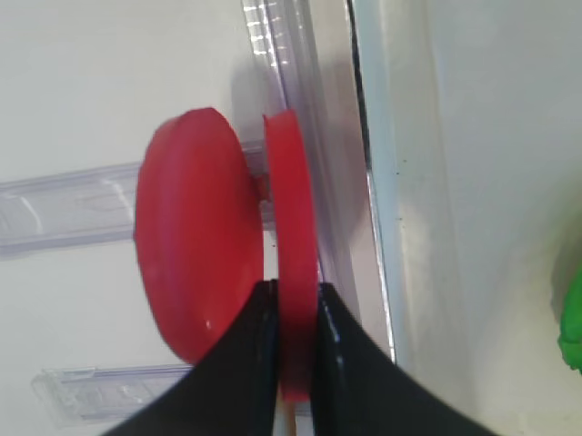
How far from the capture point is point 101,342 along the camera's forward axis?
23.7 centimetres

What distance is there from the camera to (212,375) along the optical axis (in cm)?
7.4

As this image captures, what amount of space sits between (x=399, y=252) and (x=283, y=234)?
0.11 metres

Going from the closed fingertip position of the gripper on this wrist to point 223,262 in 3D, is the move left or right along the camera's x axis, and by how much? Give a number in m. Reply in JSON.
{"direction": "left", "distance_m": 0.021}

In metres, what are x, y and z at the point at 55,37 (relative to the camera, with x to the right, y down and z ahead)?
(-0.087, -0.059, 0.167)

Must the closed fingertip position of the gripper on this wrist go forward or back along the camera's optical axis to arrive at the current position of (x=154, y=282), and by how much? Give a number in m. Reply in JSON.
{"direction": "back", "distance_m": 0.019}

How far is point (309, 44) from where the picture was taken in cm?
15.6

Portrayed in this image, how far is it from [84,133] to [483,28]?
0.15 m

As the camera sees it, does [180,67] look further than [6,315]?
No

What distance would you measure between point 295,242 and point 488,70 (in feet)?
0.34

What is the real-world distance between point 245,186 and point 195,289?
0.06 m

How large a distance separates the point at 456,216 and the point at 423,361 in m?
0.08

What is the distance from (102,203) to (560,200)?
0.19m

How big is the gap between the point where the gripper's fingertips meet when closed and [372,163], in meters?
0.07

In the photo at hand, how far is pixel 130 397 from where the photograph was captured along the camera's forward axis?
25.3 cm

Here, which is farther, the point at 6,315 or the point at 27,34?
the point at 6,315

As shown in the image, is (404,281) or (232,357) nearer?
(232,357)

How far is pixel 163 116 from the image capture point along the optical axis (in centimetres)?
17.6

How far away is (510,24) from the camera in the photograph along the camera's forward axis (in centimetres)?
14.5

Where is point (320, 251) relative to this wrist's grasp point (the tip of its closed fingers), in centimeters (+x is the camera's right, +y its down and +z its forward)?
(1.2, -0.5, 7.4)

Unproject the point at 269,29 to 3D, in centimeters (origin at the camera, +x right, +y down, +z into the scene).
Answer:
(-0.8, -5.9, 15.5)

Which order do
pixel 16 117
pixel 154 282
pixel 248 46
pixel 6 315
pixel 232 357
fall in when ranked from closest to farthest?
pixel 232 357 → pixel 154 282 → pixel 248 46 → pixel 16 117 → pixel 6 315

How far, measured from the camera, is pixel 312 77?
0.16 m

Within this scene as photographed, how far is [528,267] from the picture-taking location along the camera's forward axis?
0.19 m

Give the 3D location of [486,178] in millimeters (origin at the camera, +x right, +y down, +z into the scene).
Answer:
(74, -7, 170)

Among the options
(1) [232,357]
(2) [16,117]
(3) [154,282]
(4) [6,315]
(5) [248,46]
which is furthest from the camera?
(4) [6,315]

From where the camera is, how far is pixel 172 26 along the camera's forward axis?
16.0 centimetres
